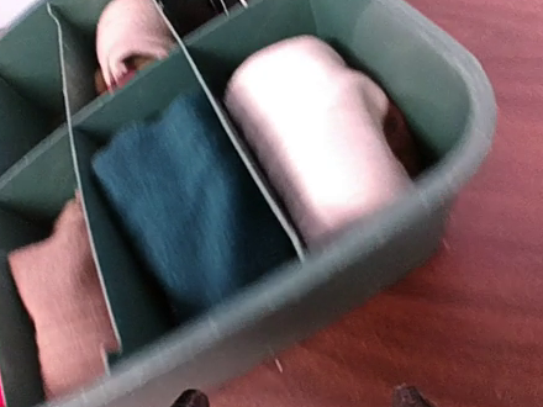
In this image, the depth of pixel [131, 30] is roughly 0.19 m.
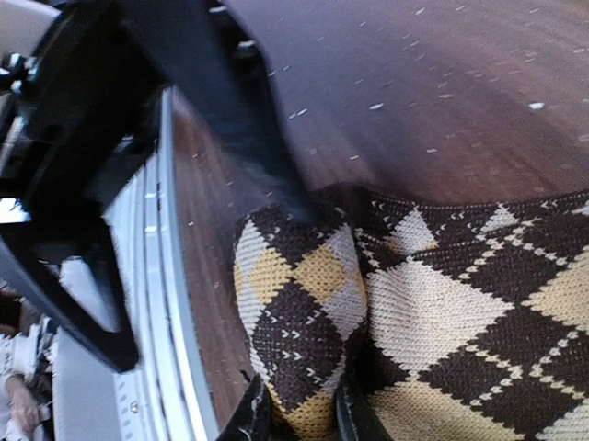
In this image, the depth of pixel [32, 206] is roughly 0.10 m.
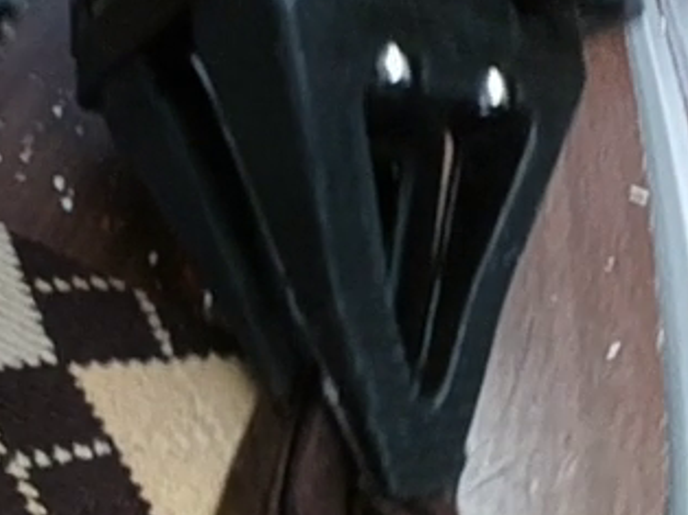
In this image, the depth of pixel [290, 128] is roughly 0.09 m.
